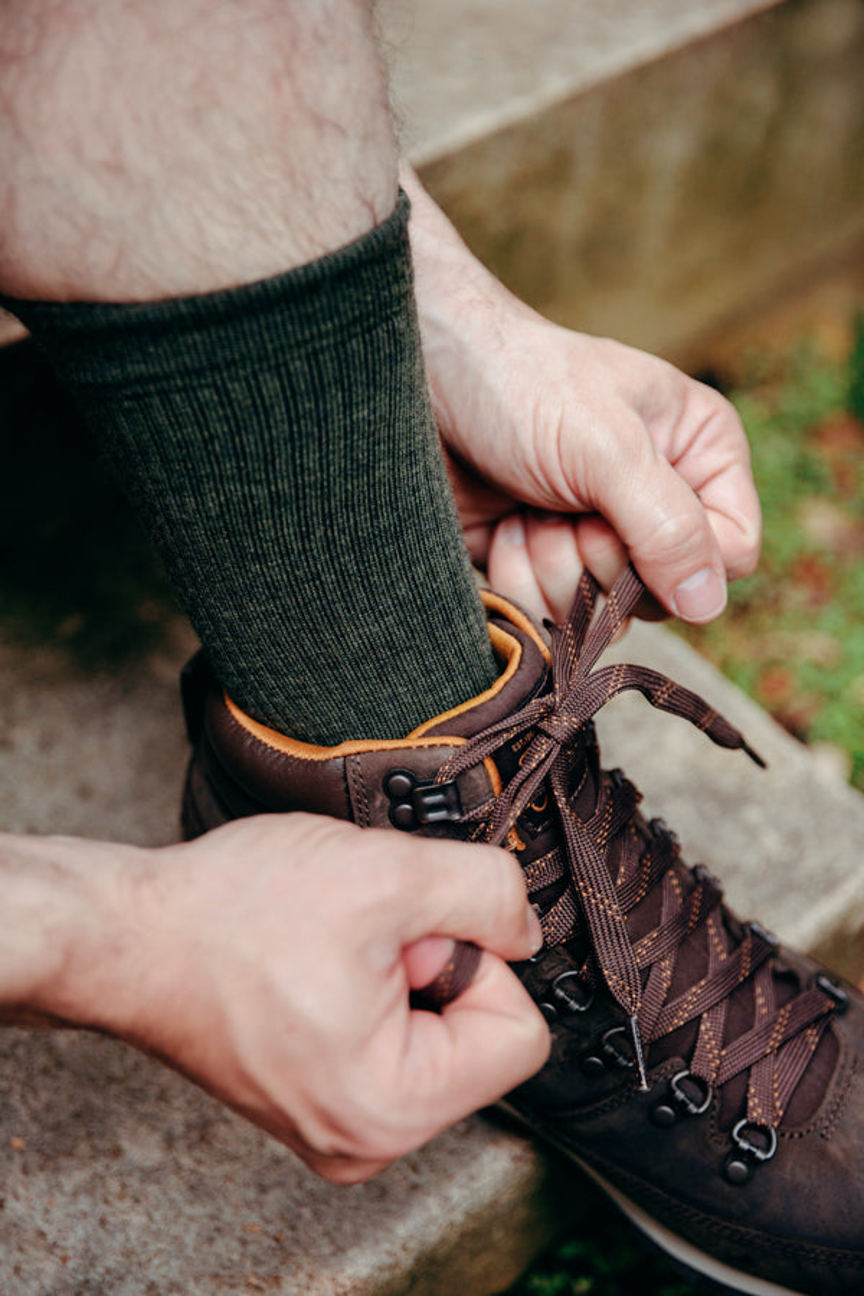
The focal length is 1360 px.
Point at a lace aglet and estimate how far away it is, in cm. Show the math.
Location: (638, 1053)
Opposite edges: (634, 1014), (645, 1092)
Span in pixels = sqrt((645 - 634)^2 + (1092 - 1014)^2) = 79 px
True span: about 2.1 cm
Distance = focal length * true span / span in pixels = 1360 * 2.1 / 79 = 36.2 cm
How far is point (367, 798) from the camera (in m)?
0.360
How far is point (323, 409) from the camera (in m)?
0.319
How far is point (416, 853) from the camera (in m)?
0.311
